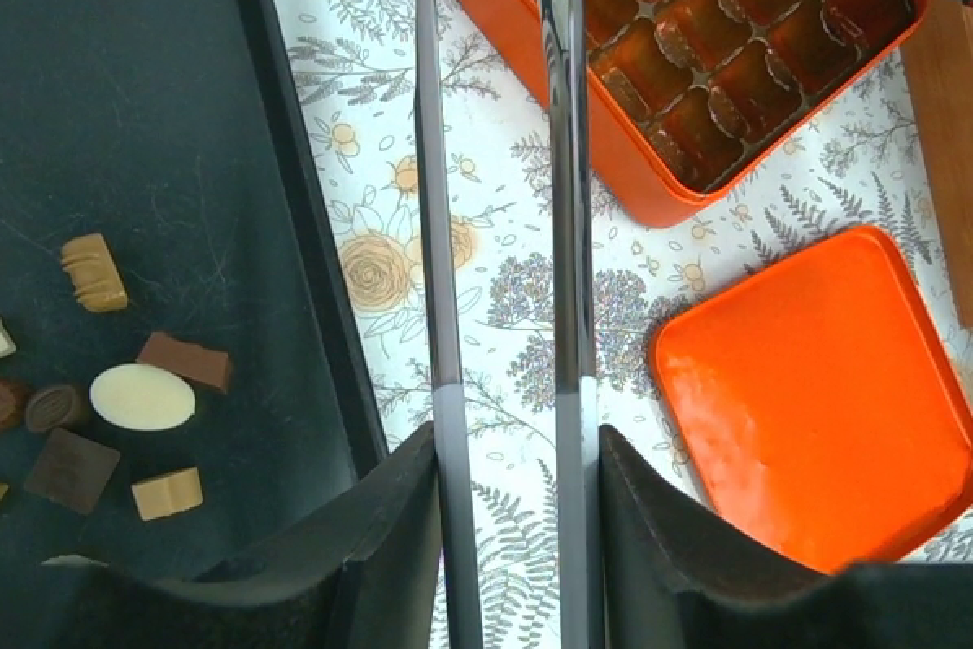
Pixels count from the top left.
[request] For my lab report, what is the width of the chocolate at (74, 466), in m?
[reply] roughly 0.027 meters
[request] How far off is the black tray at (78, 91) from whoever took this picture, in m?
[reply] roughly 0.313 meters
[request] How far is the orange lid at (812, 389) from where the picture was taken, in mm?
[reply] roughly 409 millimeters
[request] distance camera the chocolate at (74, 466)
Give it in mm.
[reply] roughly 281 millimeters
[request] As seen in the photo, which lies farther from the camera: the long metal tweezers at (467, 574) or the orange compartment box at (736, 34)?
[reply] the orange compartment box
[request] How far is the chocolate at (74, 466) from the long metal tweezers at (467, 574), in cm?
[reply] roughly 23.3 centimeters
